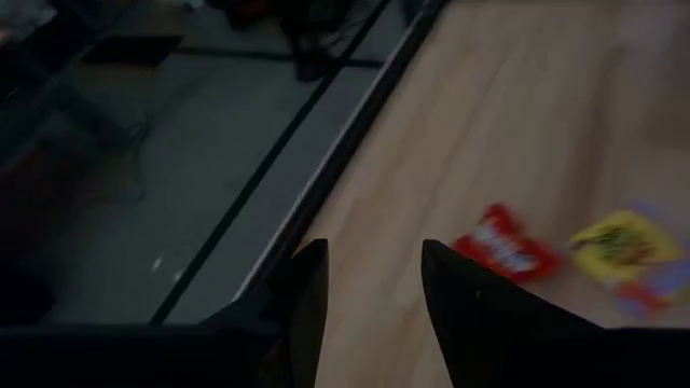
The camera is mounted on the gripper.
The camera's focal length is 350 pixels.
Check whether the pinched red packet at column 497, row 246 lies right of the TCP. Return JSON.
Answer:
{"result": true}
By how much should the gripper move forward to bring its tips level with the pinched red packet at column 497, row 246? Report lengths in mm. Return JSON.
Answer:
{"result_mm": 195}
